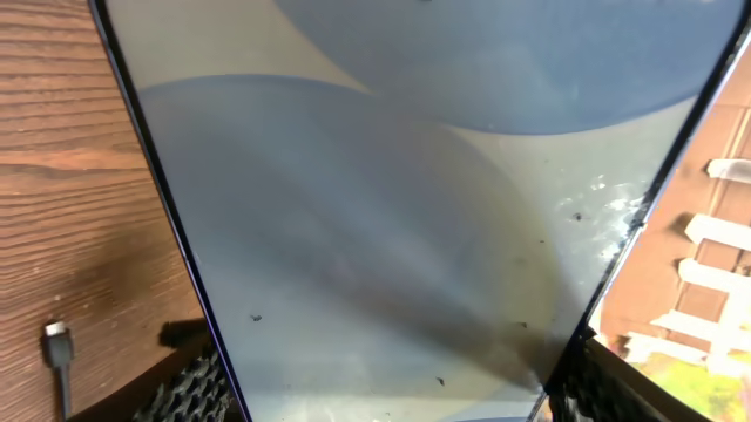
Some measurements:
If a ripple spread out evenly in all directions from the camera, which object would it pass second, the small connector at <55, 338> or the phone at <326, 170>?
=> the small connector
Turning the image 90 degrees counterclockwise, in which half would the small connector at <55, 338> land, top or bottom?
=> bottom
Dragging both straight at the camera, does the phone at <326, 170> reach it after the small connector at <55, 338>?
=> no
